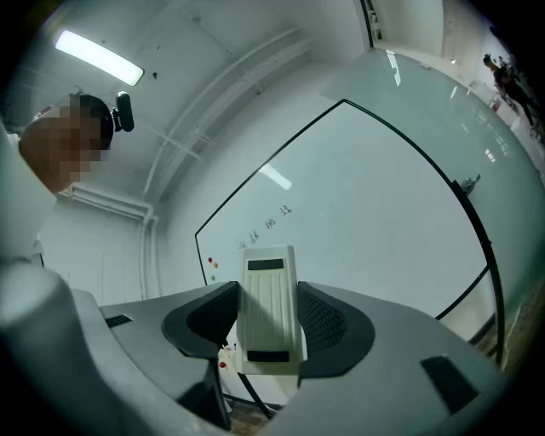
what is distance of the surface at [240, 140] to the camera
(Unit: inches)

54.2

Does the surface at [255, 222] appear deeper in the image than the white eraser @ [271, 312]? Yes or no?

Yes

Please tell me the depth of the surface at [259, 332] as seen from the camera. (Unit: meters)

0.090

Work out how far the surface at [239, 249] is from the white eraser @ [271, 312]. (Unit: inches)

20.7

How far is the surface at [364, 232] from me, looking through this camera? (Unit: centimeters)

34.3

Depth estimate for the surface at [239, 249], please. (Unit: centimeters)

59.5

